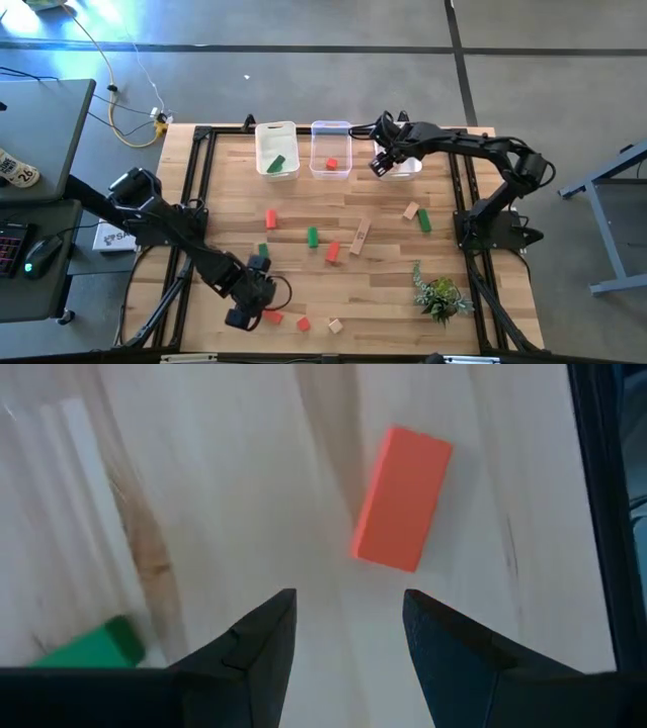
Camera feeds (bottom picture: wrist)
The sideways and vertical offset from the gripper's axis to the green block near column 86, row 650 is 0.112m to the left and 0.032m down.
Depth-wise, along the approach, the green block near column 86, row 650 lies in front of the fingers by 0.018m.
